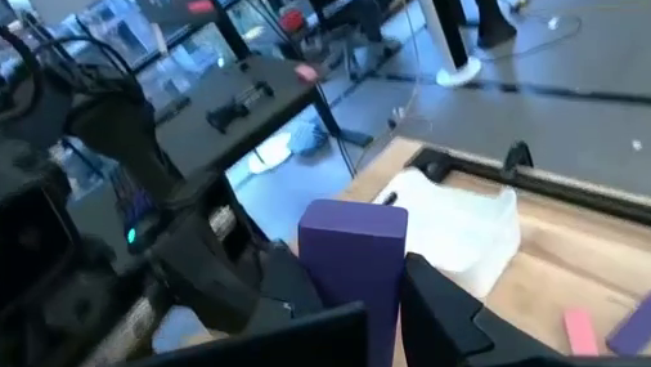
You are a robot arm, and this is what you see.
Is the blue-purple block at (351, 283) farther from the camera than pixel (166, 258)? no
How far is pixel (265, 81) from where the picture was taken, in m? 1.051 metres
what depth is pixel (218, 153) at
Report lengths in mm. 888 millimetres
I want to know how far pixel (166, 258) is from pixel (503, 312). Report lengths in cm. 41.8 centimetres
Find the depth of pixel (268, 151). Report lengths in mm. 3066 millimetres
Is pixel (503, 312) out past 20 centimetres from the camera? yes
